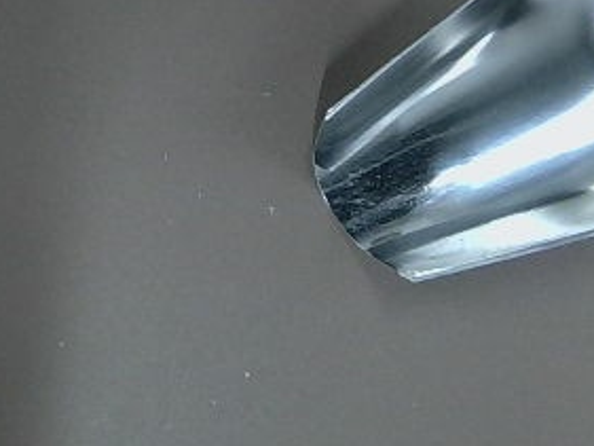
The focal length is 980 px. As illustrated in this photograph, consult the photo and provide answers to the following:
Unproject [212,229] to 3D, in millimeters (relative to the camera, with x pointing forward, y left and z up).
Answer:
(365, 32, -2)

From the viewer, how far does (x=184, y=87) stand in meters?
0.354

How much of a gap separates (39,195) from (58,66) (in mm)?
48

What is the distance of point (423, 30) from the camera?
361mm

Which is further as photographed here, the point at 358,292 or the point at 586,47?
the point at 358,292

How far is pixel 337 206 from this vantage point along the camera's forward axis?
1.192ft

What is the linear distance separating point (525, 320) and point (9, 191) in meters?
0.199

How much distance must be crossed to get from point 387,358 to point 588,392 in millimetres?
78

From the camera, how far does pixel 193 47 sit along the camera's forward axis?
0.352 metres

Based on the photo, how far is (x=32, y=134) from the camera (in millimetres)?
350

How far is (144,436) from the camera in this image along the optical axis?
1.232ft

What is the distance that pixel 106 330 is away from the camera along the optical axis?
36.7 centimetres

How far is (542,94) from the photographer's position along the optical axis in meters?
0.345

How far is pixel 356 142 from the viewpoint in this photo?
353mm

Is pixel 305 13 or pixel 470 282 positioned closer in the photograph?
pixel 305 13

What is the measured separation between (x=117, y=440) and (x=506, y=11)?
0.211 m

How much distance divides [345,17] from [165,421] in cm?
16.5

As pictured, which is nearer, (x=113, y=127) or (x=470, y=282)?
(x=113, y=127)

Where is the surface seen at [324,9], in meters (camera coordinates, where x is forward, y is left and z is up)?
(0.355, -0.010, 0.078)

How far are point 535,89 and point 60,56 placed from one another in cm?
16.9

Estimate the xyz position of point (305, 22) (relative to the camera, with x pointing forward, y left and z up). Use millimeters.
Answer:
(355, -3, 74)
